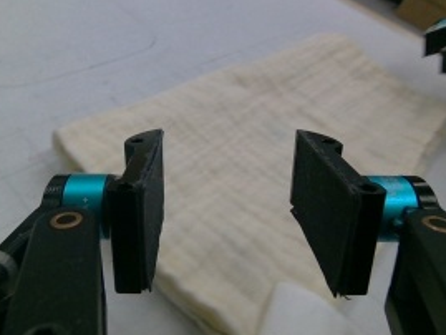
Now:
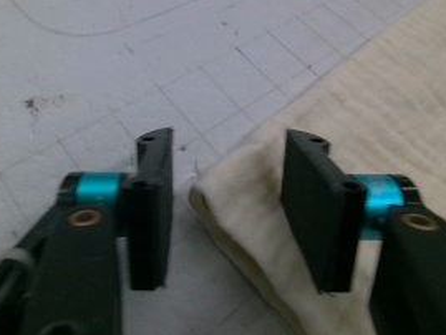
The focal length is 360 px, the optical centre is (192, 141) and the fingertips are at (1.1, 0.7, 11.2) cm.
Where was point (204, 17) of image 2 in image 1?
[92, 79]
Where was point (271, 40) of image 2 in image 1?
[136, 94]
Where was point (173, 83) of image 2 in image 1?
[64, 116]
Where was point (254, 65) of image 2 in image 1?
[122, 107]
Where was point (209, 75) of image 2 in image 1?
[90, 112]
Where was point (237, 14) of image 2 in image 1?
[116, 78]
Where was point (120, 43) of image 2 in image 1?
[30, 92]
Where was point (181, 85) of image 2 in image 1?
[70, 117]
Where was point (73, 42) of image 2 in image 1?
out of view
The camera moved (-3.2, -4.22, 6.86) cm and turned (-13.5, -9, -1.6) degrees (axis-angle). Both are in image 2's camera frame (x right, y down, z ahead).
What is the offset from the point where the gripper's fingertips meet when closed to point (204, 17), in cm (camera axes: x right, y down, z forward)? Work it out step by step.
Match in image 1: (92, 79)
Lens distortion: small
With the camera's turn undone = (92, 79) rotated by (13.5, 9, 1.6) degrees = (149, -13)
Shift in x = 149 − 204 = -55 px
Pixels from centre = 149 − 192 = -43 px
Depth = (focal length × move right − pixels from centre × move ahead) / shift = (360 × (-3.2) − (-43) × 6.86) / (-55) = (-1152 − (-294.98)) / (-55) = -857.02 / (-55) = 15.6 cm
Right of the camera = (x − centre x) × depth / focal length = (204 − 192) × 15.6 / 360 = 0.5 cm
Down from the camera = (y − centre y) × depth / focal length = (17 − 141) × 15.6 / 360 = -5.4 cm
Offset = (right, down, depth) − fingertips = (0.5, -5.4, 15.6) − (1.1, 0.7, 11.2) = (-0.6, -6.1, 4.4) cm
Would the fingertips close on that exact spot? no
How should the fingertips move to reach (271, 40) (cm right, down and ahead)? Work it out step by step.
Match in image 1: (136, 94)
Lens distortion: small
With the camera's turn undone = (136, 94) rotated by (13.5, 9, 1.6) degrees = (194, 3)
Shift in x = 194 − 271 = -77 px
Pixels from centre = 194 − 192 = 2 px
Depth = (focal length × move right − pixels from centre × move ahead) / shift = (360 × (-3.2) − 2 × 6.86) / (-77) = (-1152 − 13.72) / (-77) = -1165.72 / (-77) = 15.1 cm
Right of the camera = (x − centre x) × depth / focal length = (271 − 192) × 15.1 / 360 = 3.3 cm
Down from the camera = (y − centre y) × depth / focal length = (40 − 141) × 15.1 / 360 = -4.2 cm
Offset = (right, down, depth) − fingertips = (3.3, -4.2, 15.1) − (1.1, 0.7, 11.2) = (2.2, -4.9, 3.9) cm
Would the fingertips close on that exact spot? no
